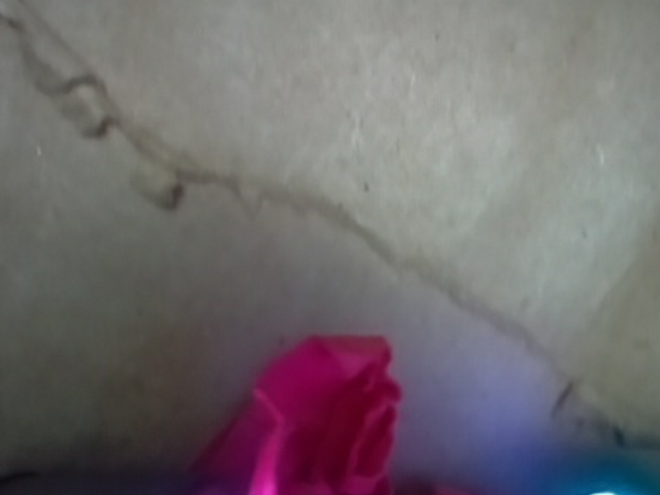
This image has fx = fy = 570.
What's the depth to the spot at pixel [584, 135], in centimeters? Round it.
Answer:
I'd say 7 cm.
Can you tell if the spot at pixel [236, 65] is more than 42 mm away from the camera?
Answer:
Yes
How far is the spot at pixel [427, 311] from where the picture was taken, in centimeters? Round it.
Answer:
About 7 cm.
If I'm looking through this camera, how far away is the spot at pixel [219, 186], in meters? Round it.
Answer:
It's about 0.07 m away.
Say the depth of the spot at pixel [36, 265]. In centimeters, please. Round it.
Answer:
Somewhere near 6 cm.
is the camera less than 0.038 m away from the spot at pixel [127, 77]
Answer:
No
